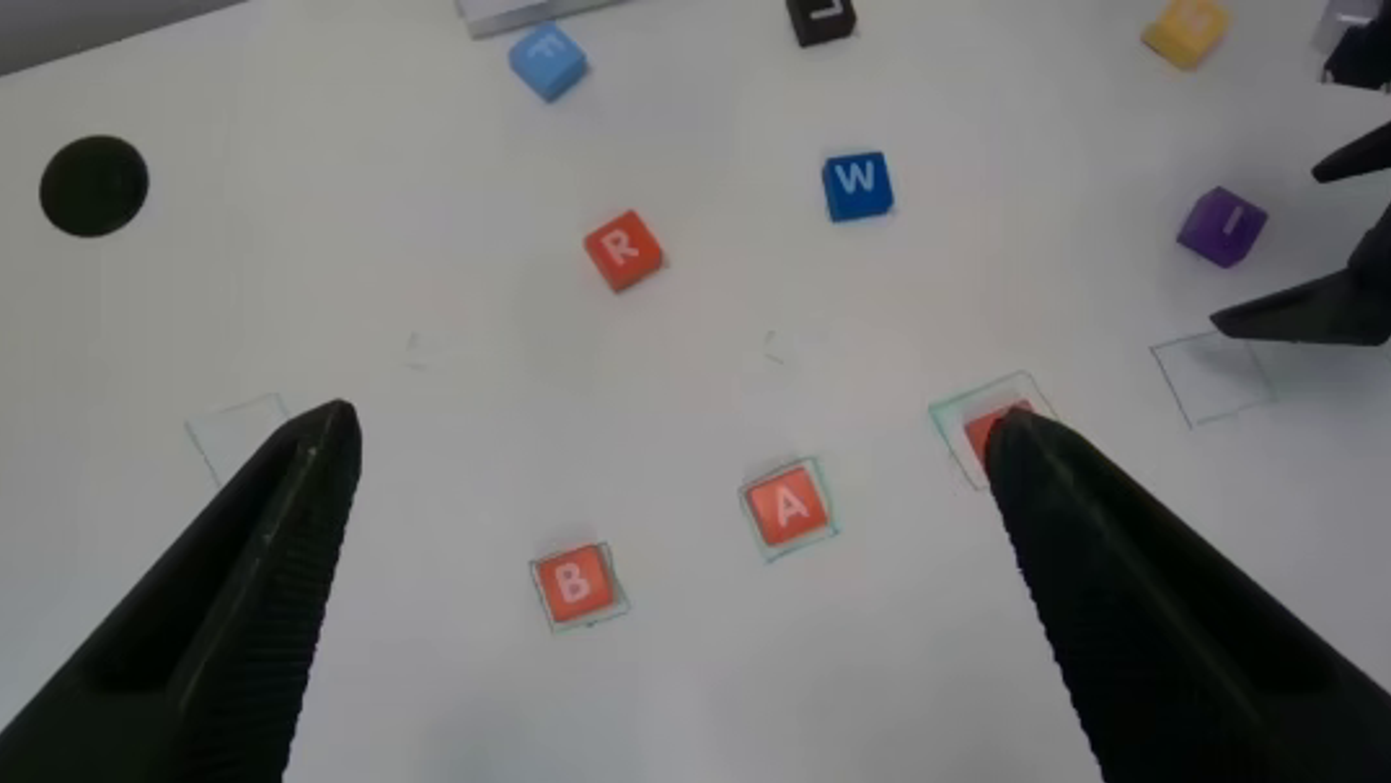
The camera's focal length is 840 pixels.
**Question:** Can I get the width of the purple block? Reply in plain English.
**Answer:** The breadth of the purple block is about 0.035m.

